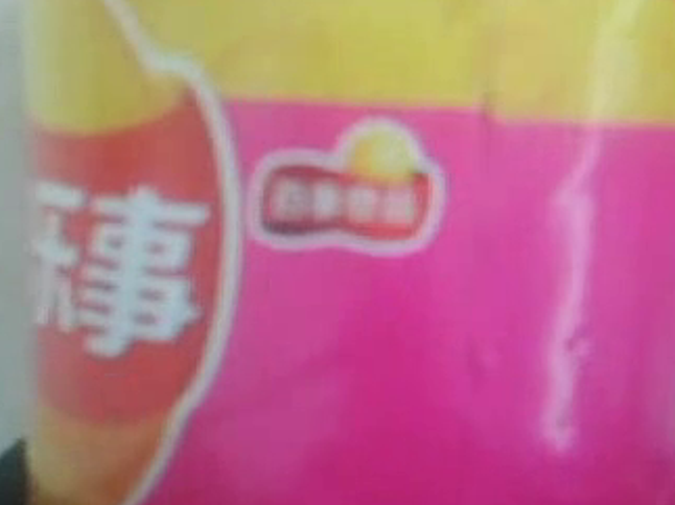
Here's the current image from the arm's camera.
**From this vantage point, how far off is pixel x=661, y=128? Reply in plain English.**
6.9 cm.

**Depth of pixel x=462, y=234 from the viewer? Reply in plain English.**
That's 6.6 cm.

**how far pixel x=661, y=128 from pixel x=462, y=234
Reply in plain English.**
About 1.6 cm, straight-line.

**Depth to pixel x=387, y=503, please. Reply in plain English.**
About 6.8 cm from the camera.

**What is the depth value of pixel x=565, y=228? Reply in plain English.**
Somewhere near 6.7 cm.

